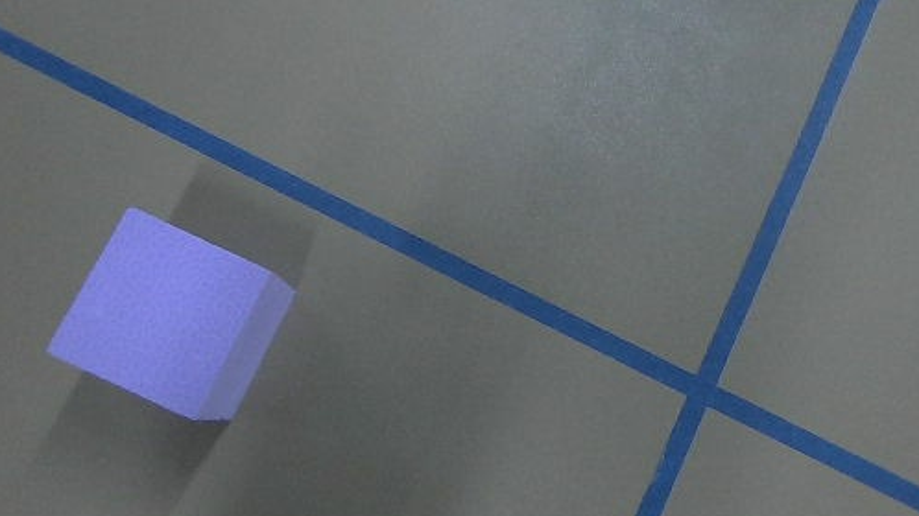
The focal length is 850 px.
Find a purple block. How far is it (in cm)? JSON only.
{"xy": [172, 319], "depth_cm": 31.4}
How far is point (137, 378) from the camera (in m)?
0.309
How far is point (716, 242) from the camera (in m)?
0.399
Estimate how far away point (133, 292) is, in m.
0.316
